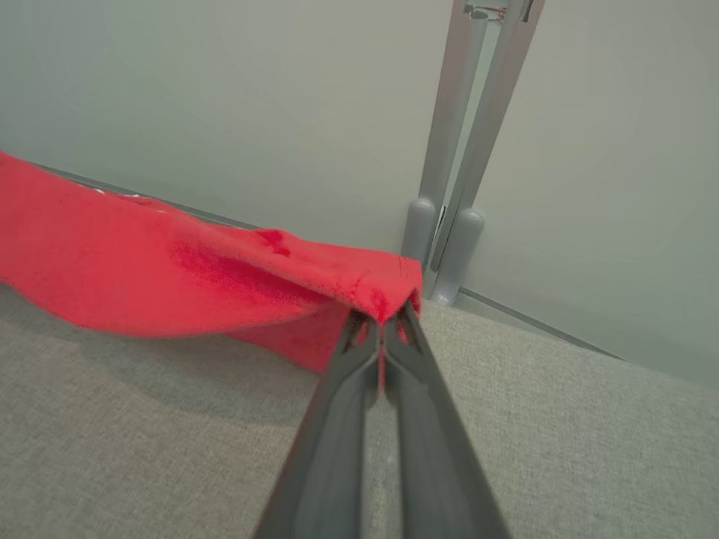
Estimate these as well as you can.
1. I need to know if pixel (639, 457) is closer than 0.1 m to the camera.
No
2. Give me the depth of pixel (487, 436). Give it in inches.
Depth: 7.5 in.
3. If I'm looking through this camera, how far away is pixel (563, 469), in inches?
Pixel (563, 469) sits about 7.3 in away.
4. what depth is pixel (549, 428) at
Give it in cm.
Roughly 19.8 cm.
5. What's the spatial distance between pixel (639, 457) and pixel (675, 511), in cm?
Roughly 3.4 cm.
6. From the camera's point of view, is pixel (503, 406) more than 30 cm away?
No
